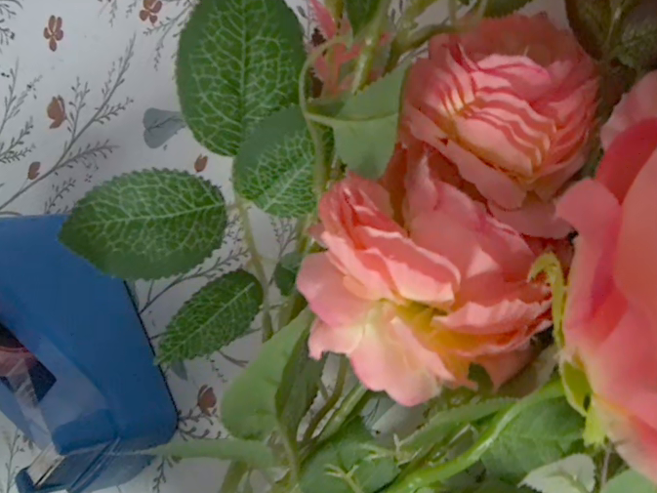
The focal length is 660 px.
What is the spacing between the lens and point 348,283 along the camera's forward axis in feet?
0.52

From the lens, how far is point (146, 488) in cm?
34.6

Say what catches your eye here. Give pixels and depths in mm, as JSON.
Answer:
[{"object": "tape", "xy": [61, 349], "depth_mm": 319}]

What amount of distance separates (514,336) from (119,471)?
0.24m

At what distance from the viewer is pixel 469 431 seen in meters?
0.17

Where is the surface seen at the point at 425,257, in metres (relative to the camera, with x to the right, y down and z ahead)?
(0.022, 0.002, 0.146)

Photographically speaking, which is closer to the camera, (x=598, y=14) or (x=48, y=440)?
(x=598, y=14)

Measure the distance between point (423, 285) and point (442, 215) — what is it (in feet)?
0.06

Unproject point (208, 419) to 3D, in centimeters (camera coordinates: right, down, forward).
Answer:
(-4.7, 7.0, 32.1)

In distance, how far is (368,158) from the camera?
15.2cm

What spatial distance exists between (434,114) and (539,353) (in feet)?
0.20

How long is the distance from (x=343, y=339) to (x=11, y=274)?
0.21 metres

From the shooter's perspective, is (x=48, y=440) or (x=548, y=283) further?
(x=48, y=440)

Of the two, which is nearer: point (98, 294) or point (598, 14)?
point (598, 14)

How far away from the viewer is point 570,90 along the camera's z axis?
0.476 feet

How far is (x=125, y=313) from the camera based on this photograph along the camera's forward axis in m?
0.34

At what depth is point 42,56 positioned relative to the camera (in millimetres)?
402

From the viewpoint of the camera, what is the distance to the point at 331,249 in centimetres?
15.4
